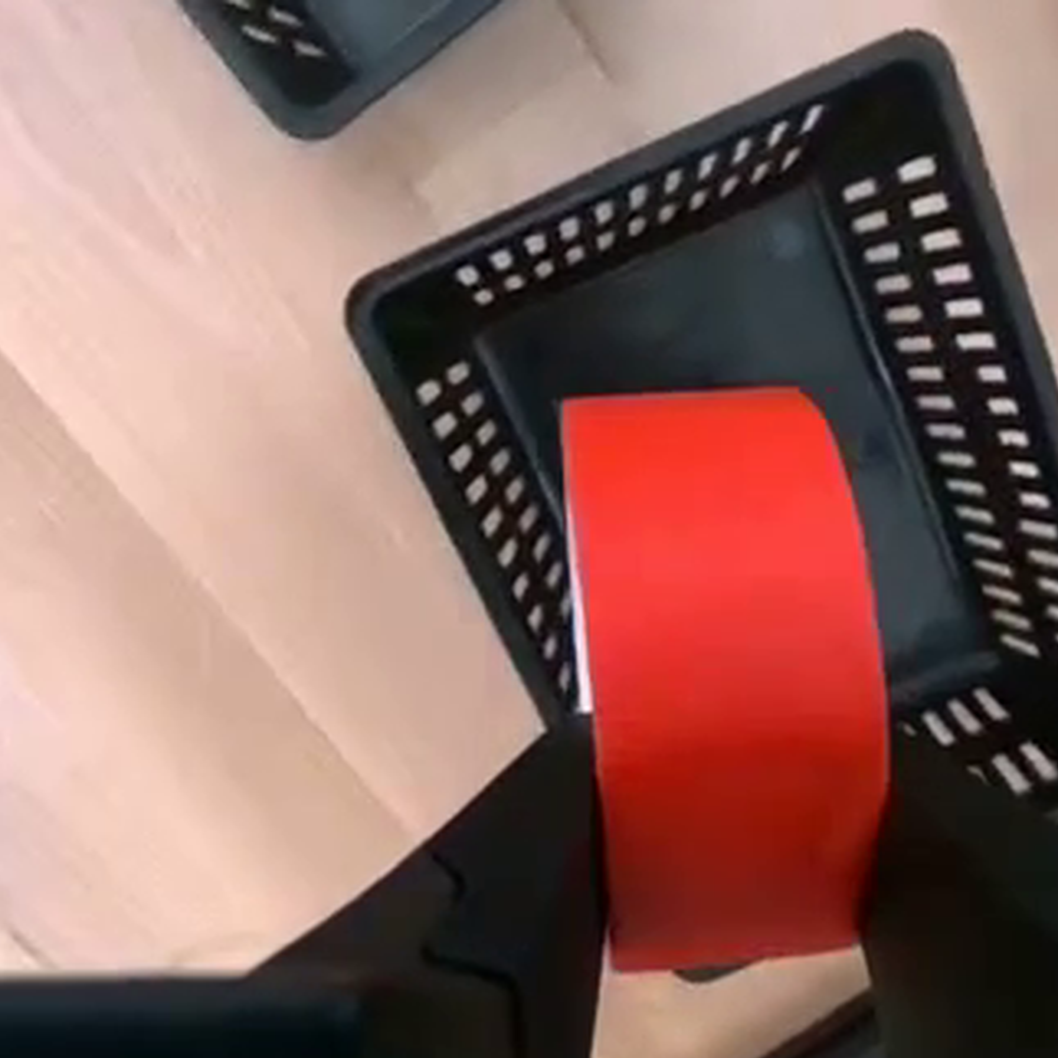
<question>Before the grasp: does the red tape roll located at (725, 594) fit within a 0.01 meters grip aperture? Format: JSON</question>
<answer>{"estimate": false}</answer>
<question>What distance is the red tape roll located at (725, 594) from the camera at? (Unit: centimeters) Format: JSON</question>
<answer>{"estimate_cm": 8.8}</answer>
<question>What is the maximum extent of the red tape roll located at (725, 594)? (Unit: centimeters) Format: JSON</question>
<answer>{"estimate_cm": 5.2}</answer>
